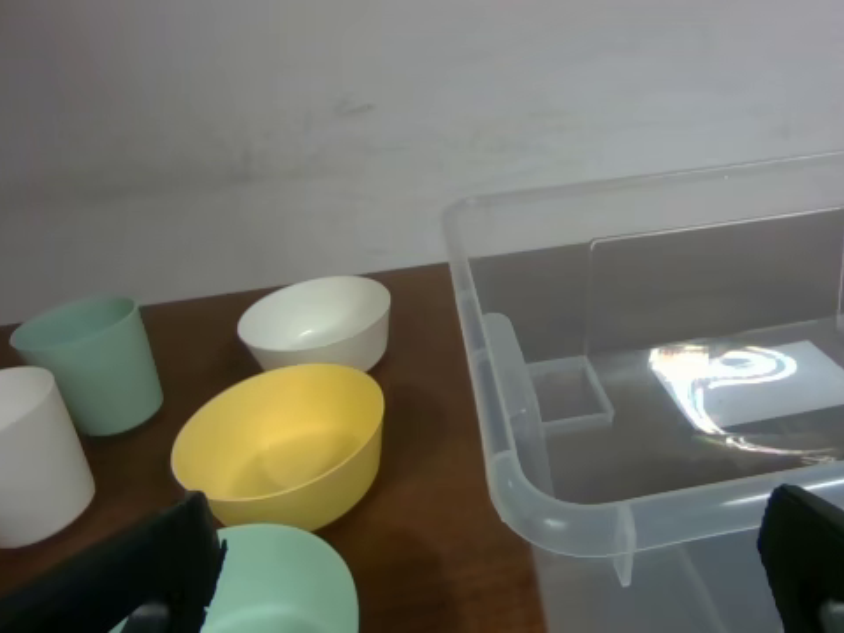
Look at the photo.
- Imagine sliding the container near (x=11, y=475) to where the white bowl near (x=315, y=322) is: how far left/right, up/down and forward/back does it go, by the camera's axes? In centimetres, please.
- 10.2 cm to the right, then 8.1 cm up, then 19.6 cm forward
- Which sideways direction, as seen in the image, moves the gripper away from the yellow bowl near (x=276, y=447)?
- right
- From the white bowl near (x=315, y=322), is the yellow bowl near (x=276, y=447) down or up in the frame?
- down
